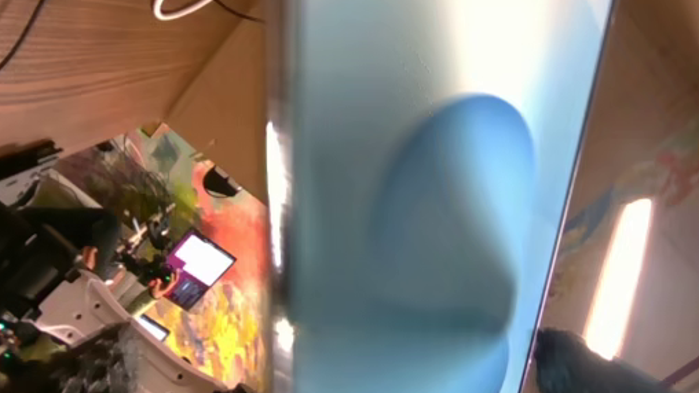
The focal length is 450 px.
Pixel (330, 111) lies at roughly 8.1 centimeters from the camera.
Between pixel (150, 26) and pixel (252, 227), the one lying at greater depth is pixel (252, 227).
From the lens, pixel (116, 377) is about 8.2 centimeters away.
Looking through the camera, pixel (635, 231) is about 226.5 centimeters away.
